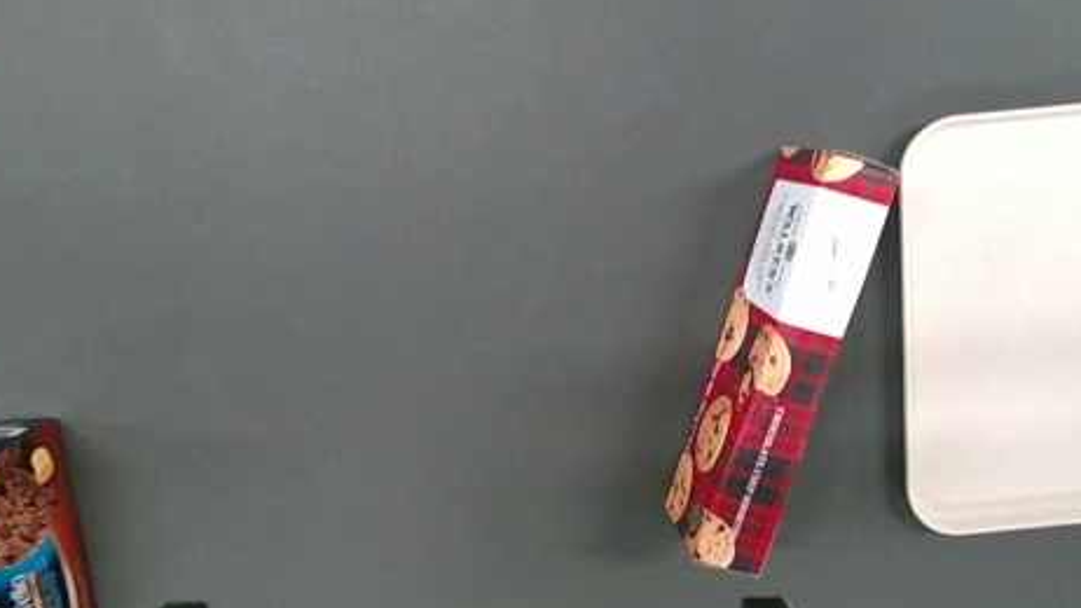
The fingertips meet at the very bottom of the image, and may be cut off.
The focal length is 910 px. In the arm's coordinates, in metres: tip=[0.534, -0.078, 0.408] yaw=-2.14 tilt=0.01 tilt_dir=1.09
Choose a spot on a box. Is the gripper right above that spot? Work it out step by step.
Box: pixel (773, 356)
Spot straight below the gripper: (516, 288)
Gap right in the picture ≈ 0.136 m
Gap up in the picture ≈ -0.026 m
Picture right, in the arm's axes = (cos(yaw), sin(yaw)) = (cos(-2.14), sin(-2.14)) = (-0.539, -0.842)
Picture up, in the arm's axes = (-sin(yaw), cos(yaw)) = (0.842, -0.539)
Move = gap right × picture right + gap up × picture up = 0.136 × (-0.539, -0.842) + (-0.026) × (0.842, -0.539) = (-0.095, -0.100) m
Goal = tip + move = (0.534, -0.078) + (-0.095, -0.100) = (0.439, -0.178) m
Length of the move = √((-0.095)² + (-0.100)²) = 0.138 m
Lined up (within 0.02 m)? 0.138 ≥ 0.02, so no
